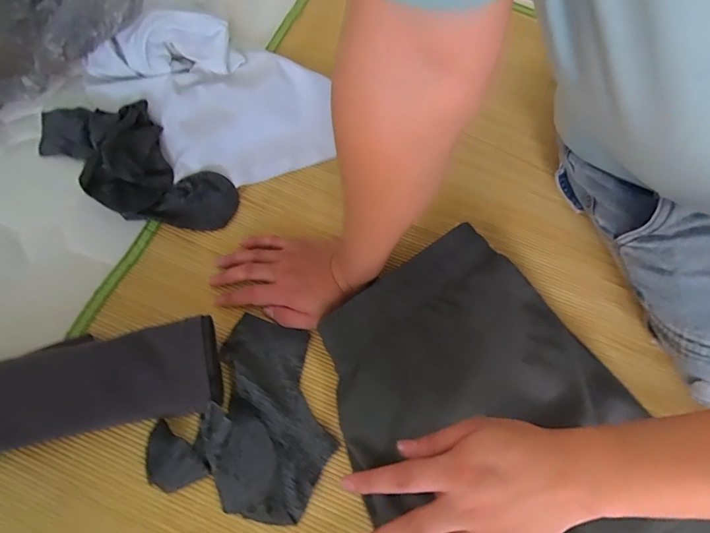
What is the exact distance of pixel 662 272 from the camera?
0.40m

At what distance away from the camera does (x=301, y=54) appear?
588 millimetres

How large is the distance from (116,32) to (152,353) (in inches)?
14.87

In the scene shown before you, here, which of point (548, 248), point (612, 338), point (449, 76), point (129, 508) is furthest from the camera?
point (548, 248)

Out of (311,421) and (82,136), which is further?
(82,136)

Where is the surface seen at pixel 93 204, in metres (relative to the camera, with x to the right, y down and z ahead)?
(-0.299, -0.071, 0.479)

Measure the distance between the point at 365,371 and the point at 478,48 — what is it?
0.27 metres

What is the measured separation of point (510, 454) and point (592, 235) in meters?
0.34

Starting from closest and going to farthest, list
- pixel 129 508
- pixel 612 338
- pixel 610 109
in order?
pixel 610 109
pixel 129 508
pixel 612 338

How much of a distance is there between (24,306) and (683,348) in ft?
2.22

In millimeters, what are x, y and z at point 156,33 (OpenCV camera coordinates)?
(-241, -283, 508)

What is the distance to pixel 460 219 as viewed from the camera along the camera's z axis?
1.606 feet

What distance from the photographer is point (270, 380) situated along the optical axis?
0.41 meters

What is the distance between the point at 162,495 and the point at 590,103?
18.95 inches

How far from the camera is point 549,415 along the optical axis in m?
0.38

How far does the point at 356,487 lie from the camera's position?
0.970 feet

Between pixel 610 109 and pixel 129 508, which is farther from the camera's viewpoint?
pixel 129 508

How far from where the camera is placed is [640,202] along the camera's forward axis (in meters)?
0.40

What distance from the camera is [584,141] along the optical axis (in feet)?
1.29

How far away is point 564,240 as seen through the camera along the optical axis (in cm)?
51.5

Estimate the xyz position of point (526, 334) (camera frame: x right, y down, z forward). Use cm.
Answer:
(16.8, 6.6, 41.0)

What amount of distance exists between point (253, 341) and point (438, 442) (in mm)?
210

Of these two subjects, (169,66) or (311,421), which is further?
(169,66)
